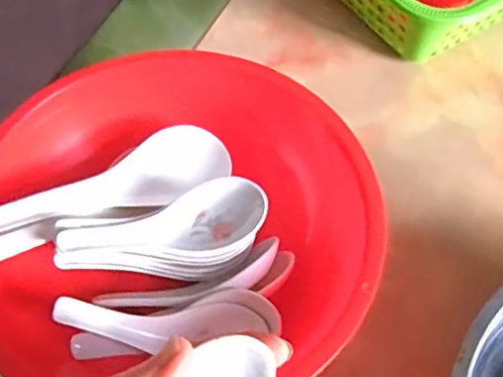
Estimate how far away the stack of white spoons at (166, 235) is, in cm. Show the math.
Edge pixels: (58, 268), (267, 197)
Real size ≈ 13.7 cm
Apparent size = √((267 - 58)² + (268 - 197)²) = 221 px
Focal length ≈ 610 px
Depth = focal length · real size / apparent size = 610 · 13.7 / 221 = 37.8 cm
